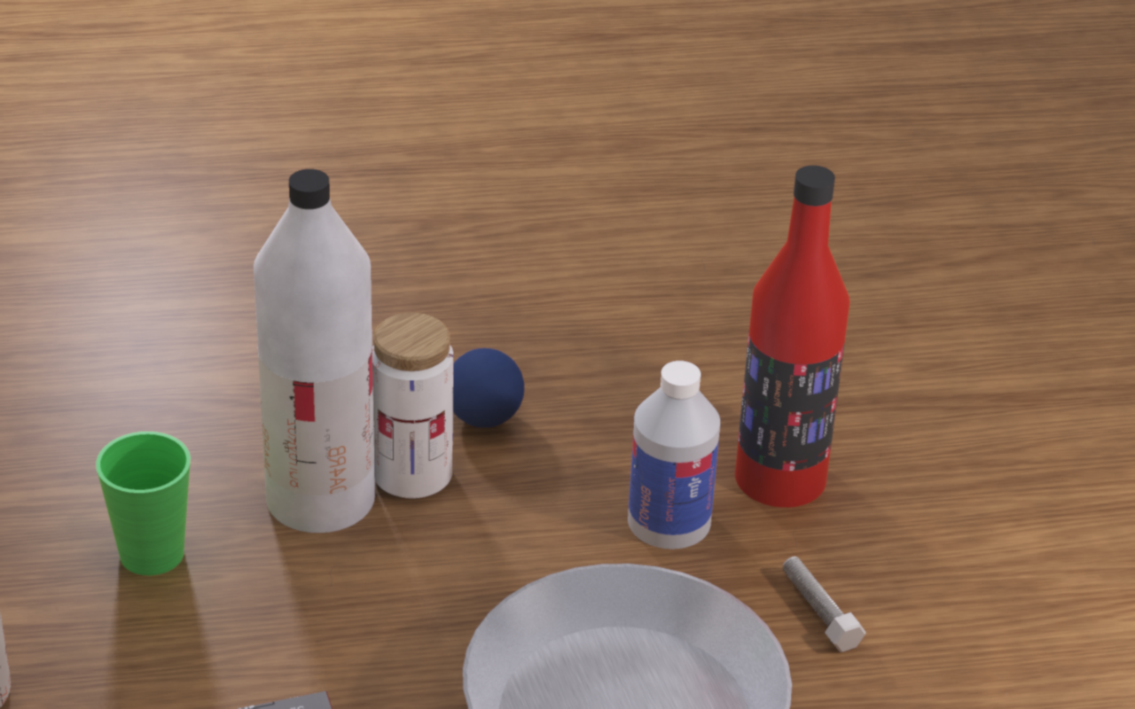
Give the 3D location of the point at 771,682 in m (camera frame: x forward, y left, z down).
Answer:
(1.864, -0.150, 0.242)

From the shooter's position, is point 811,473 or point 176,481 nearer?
point 176,481

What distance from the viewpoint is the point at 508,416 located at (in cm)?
210.3

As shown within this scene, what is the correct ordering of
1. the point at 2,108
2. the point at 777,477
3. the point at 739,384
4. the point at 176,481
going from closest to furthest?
the point at 176,481 < the point at 777,477 < the point at 739,384 < the point at 2,108

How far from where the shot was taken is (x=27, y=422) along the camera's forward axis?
83.15 inches

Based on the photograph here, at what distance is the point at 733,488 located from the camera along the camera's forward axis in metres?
2.077

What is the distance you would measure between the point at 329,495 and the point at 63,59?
76.3 centimetres

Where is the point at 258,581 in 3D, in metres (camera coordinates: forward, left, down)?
(1.972, 0.241, 0.177)

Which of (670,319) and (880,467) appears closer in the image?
(880,467)

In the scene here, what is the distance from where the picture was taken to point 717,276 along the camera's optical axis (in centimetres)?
230.5

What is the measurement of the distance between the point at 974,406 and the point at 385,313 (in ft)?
1.717

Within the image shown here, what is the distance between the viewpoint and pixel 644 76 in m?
2.566

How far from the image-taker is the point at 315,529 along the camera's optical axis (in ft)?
6.614

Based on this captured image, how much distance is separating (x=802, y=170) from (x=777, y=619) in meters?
0.348

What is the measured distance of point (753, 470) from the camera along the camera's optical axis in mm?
2050

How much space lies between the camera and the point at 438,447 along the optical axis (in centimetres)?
202.3

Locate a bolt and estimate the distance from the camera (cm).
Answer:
[833, 618], 193.6 cm

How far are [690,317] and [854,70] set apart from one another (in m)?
0.461
